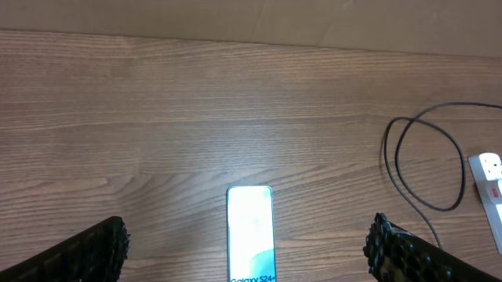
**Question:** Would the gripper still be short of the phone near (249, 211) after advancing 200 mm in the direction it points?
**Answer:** Yes

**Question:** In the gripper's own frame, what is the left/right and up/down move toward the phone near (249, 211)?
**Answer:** 3 mm to the left; 216 mm down

